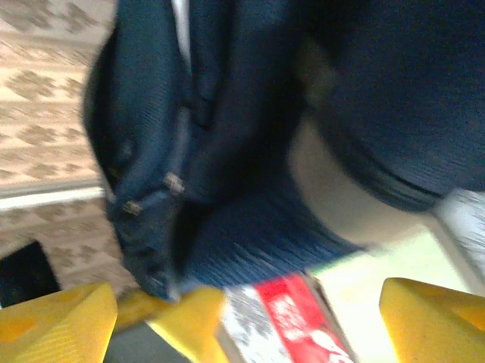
The off-center distance of the red packet at 308,339 from the gripper centerline is 5.1 cm right.
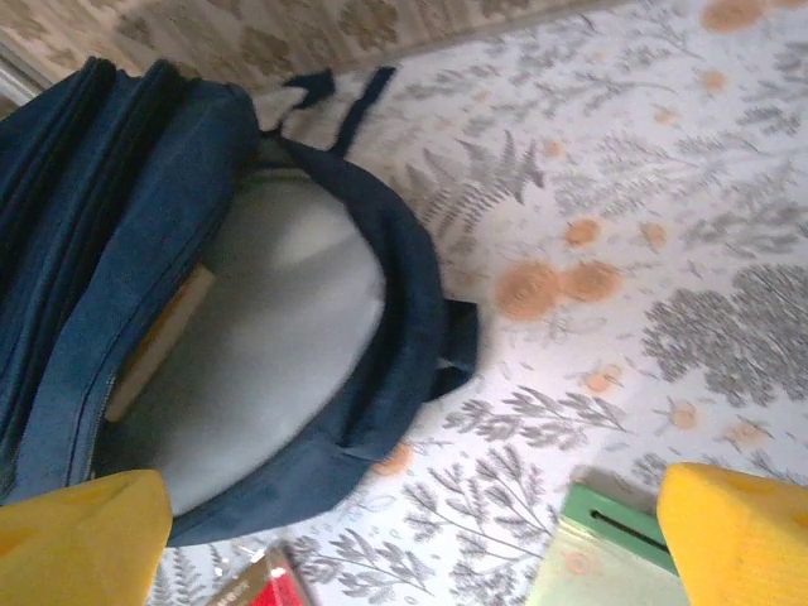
The off-center distance of the backpack at 323,333 from the gripper centerline is 4.9 cm left.
